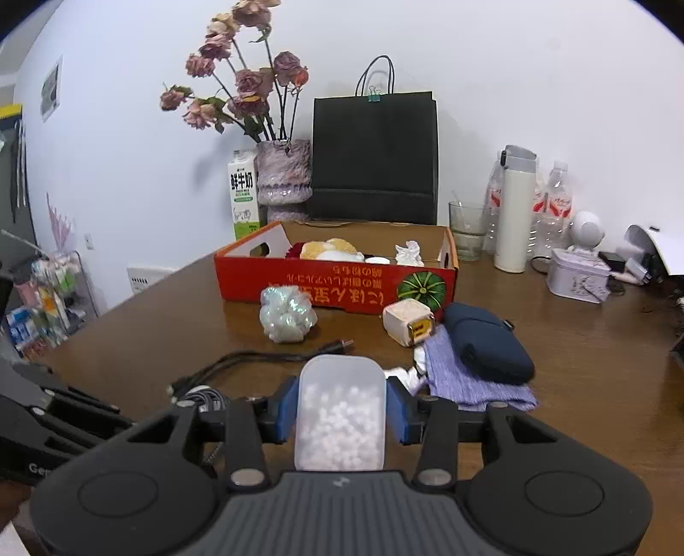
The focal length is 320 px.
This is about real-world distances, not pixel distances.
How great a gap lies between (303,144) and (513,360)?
0.596 meters

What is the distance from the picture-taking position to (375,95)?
51.6 centimetres

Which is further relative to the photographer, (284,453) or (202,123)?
(202,123)

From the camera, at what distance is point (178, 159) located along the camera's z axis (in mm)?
842

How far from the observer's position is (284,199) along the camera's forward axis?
2.132 ft

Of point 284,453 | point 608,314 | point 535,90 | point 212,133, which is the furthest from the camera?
point 212,133

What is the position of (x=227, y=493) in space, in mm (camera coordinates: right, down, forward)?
(-22, 36, 51)

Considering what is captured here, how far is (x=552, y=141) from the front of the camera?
0.497 m

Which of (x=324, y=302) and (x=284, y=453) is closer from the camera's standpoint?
(x=284, y=453)

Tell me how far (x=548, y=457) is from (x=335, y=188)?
2.063 feet

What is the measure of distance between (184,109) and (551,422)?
1.119 m

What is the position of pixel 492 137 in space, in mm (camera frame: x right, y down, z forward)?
(314, -360, 548)

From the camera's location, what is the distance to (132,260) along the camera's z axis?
44.47 inches

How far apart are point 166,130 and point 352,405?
3.598 feet

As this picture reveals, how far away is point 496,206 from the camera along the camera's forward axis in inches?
22.24

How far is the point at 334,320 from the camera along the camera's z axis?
1.277 ft

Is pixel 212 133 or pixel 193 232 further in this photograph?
pixel 193 232

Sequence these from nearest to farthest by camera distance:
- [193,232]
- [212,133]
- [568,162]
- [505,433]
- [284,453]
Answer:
[505,433] → [284,453] → [568,162] → [212,133] → [193,232]

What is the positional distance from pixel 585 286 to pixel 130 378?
0.652m

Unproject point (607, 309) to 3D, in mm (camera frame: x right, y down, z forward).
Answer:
(433, 3, 390)

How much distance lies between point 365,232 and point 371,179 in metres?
0.112

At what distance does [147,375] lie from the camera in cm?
29.5

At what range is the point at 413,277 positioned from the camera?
1.179 ft
